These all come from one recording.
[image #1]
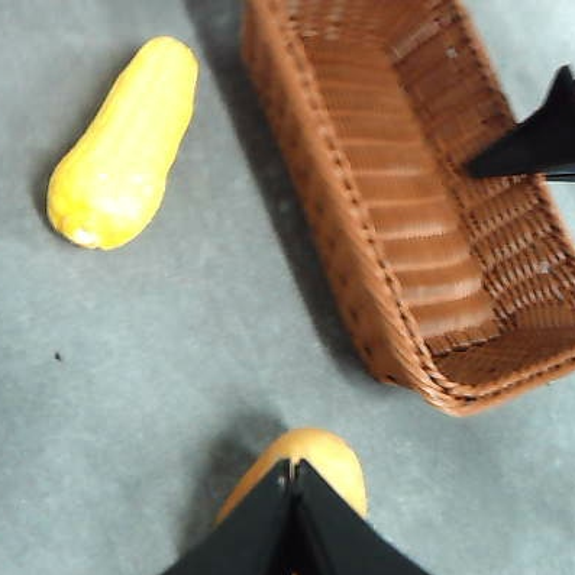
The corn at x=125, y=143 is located 0.21m from the end effector's fingertips.
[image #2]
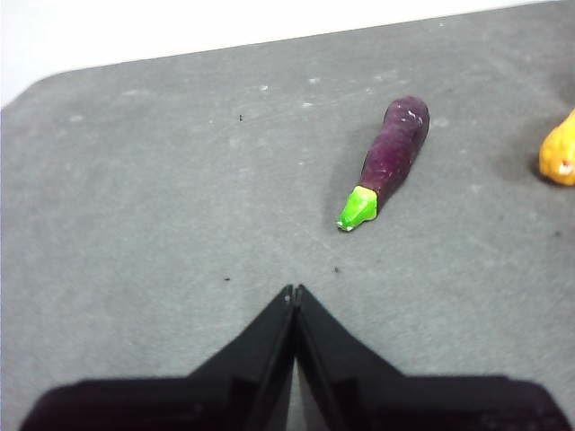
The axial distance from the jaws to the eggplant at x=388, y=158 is 0.19m.
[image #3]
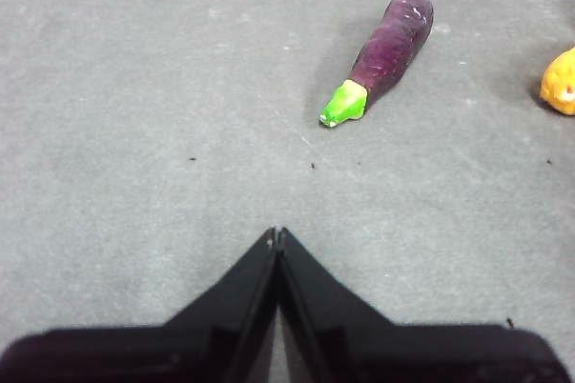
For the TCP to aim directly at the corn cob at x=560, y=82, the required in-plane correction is 0.19m right and 0.01m up.
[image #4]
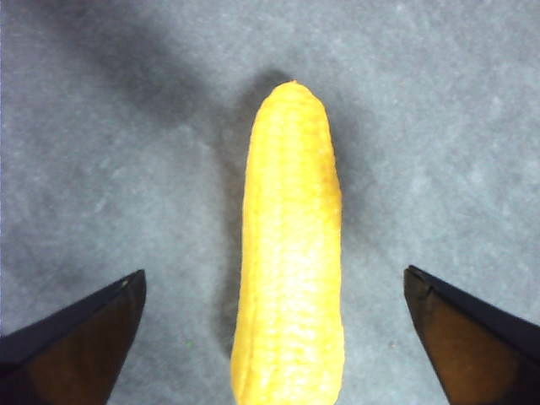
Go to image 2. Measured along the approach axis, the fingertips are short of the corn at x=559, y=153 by 0.18m.
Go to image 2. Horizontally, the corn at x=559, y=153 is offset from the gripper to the right.
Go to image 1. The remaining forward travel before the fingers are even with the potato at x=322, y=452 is 0.13m.
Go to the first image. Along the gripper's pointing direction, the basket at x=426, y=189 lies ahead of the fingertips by 0.35m.
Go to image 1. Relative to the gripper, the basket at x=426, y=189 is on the right.
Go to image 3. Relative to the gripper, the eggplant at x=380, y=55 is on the right.
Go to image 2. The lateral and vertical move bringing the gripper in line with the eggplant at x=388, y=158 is 0.07m right and 0.00m up.
